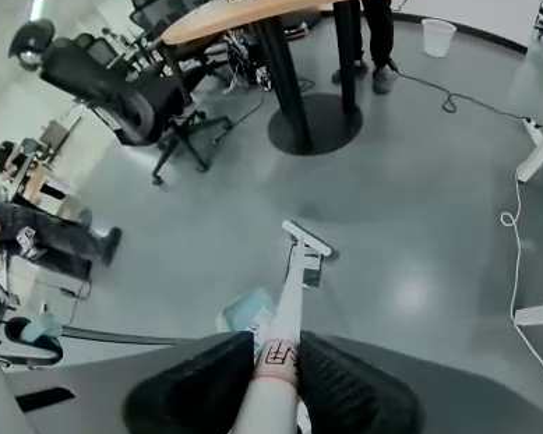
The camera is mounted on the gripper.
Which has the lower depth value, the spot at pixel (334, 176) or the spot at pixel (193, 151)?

spot at pixel (334, 176)

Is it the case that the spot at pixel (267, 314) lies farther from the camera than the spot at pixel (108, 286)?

no

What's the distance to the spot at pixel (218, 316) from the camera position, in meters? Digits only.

0.853

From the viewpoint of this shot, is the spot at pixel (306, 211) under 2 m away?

yes

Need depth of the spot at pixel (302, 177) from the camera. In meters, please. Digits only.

1.070

